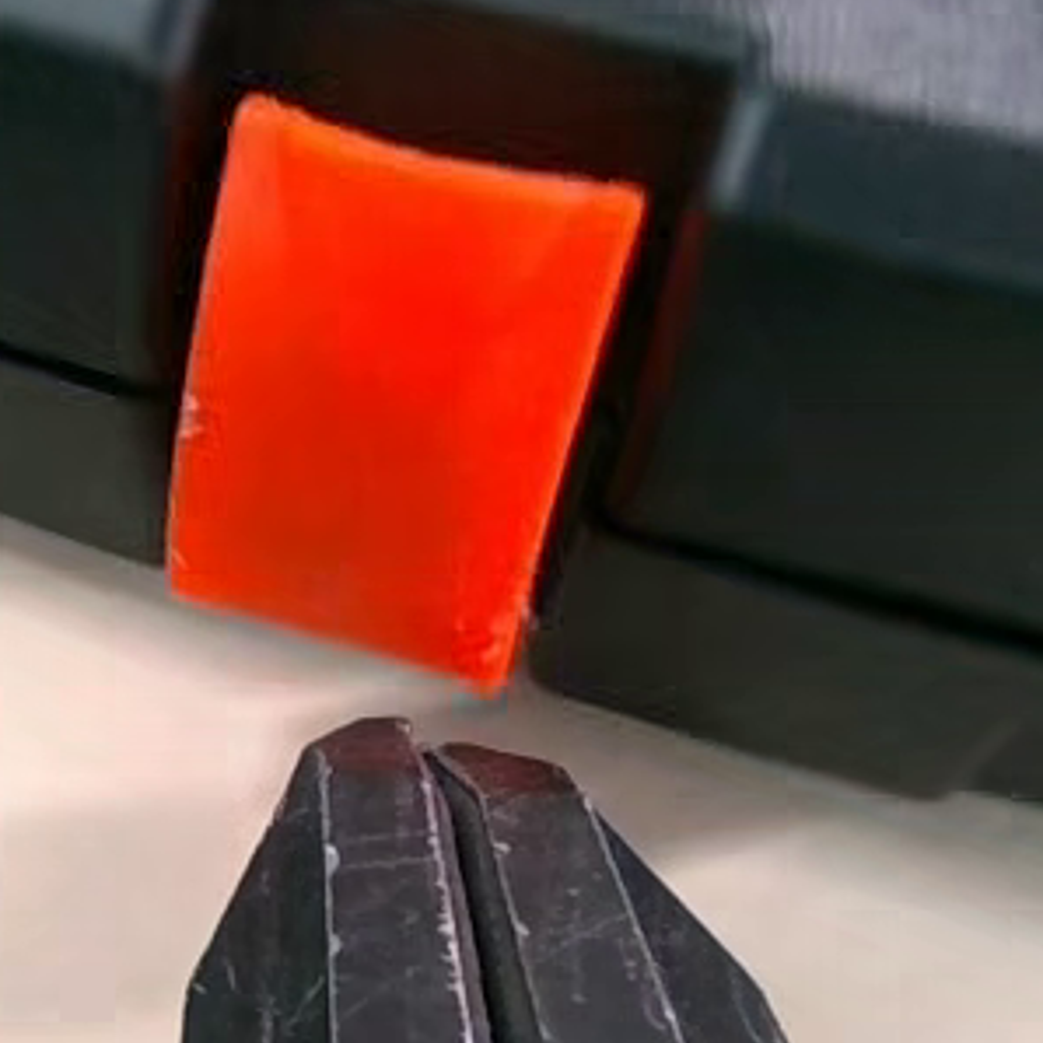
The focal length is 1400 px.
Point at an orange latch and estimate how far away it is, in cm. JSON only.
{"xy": [404, 383], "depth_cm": 9.0}
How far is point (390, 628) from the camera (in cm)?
9.9
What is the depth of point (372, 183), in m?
0.084
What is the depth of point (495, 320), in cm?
8.6
